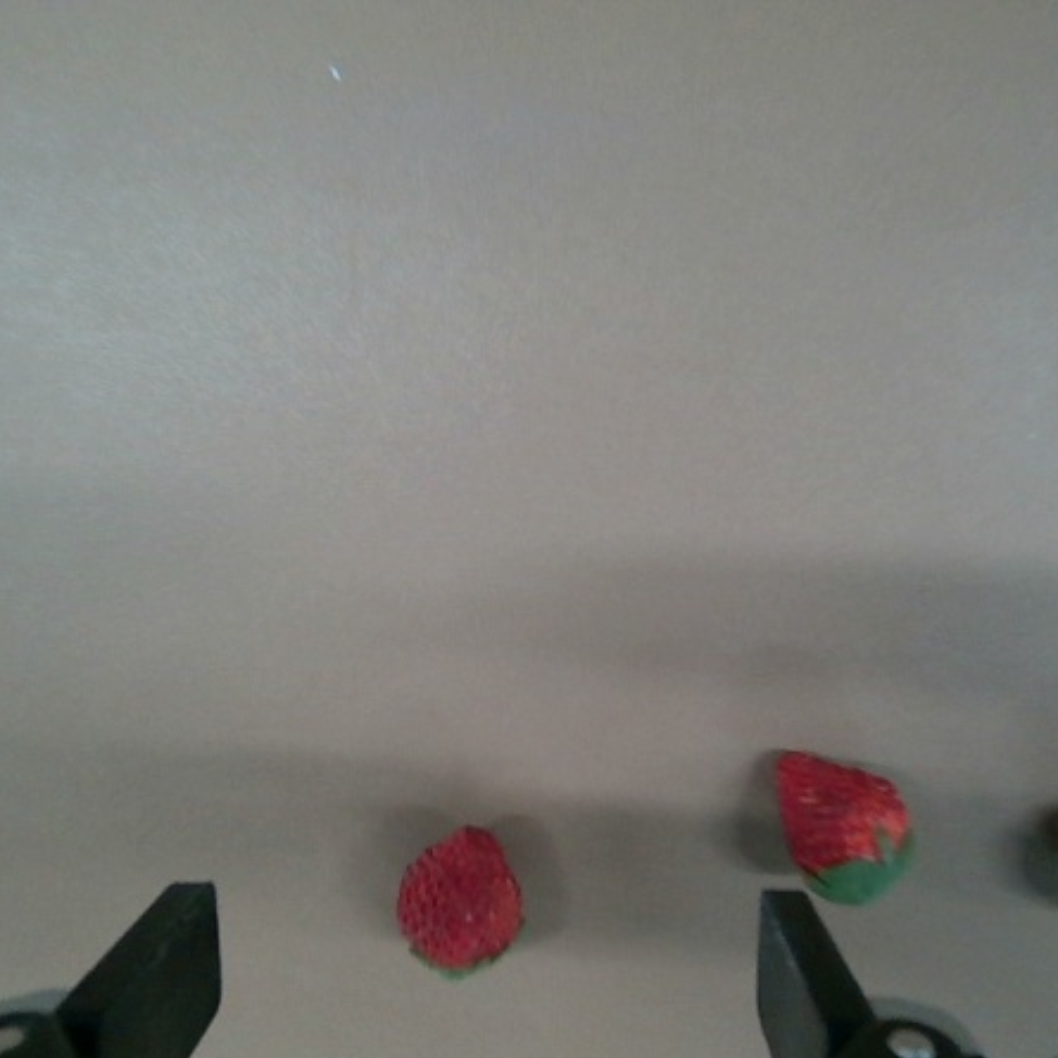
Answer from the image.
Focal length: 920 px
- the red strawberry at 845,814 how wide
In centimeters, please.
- It's about 2.9 cm across.
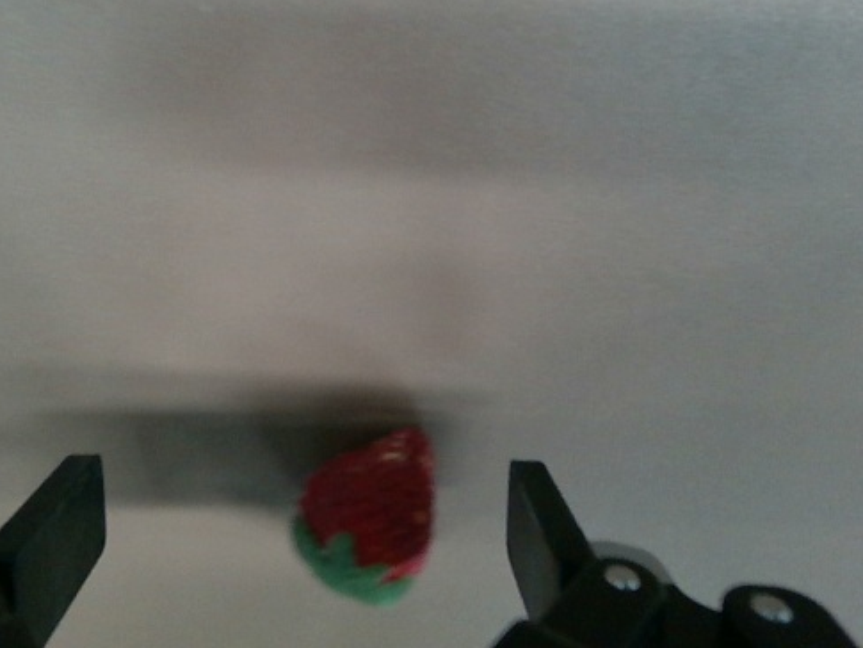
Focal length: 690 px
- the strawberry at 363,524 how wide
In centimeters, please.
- It's about 2.8 cm across.
